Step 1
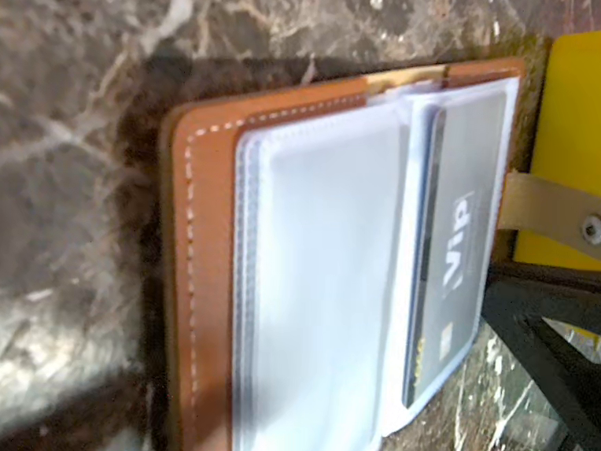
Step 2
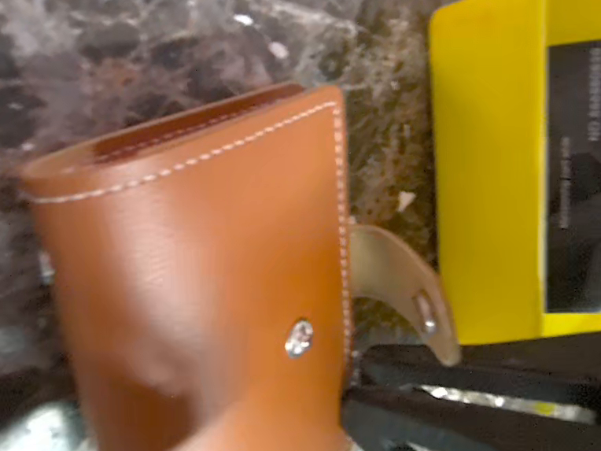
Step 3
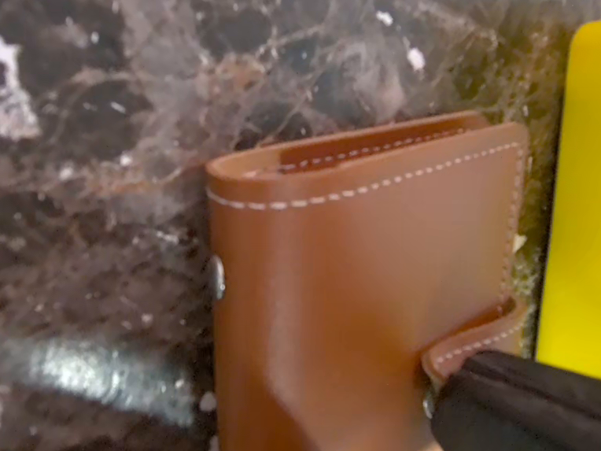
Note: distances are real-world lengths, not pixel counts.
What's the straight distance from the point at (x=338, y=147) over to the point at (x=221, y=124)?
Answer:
2.3 centimeters
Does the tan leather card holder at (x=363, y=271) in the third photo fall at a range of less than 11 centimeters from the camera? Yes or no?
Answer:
Yes
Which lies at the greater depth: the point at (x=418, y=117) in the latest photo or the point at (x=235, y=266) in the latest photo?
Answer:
The point at (x=418, y=117) in the latest photo
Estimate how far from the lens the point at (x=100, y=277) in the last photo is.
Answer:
7.8 centimeters
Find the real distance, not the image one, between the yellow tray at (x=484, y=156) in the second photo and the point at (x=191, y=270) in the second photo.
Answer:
10.7 centimeters
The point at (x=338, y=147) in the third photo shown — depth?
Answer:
9.8 centimeters
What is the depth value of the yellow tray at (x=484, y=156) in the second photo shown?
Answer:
16.7 centimeters
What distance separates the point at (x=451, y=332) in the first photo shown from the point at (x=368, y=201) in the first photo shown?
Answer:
8.4 centimeters
